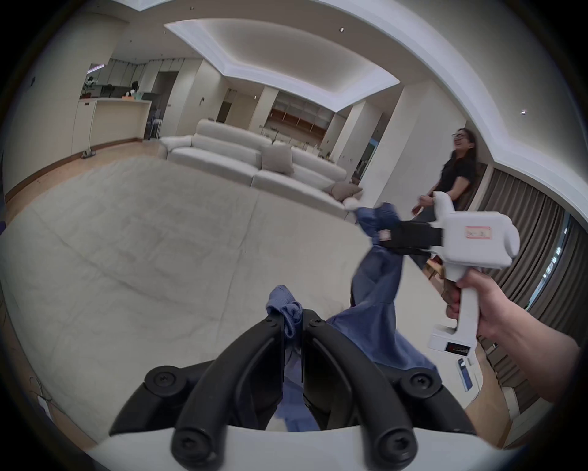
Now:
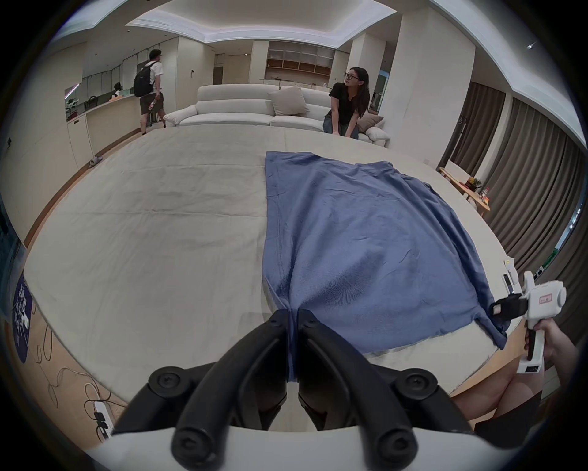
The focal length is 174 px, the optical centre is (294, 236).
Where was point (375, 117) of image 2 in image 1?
[354, 188]
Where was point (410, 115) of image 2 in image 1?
[389, 189]
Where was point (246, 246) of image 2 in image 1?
[178, 338]
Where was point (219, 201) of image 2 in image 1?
[165, 279]
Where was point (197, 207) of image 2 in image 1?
[145, 280]
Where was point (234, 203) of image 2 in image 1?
[178, 286]
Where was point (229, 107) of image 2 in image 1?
[222, 149]
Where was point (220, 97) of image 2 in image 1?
[216, 136]
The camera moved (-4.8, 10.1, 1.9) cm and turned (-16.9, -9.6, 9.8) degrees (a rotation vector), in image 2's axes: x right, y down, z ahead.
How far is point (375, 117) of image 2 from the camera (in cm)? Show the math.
Match in image 1: (354, 188)
Lens distortion: too large to triangulate
Depth: about 163.6 cm
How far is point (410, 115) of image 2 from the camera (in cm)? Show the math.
Match in image 1: (389, 189)
Lens distortion: too large to triangulate
Depth: about 126.7 cm
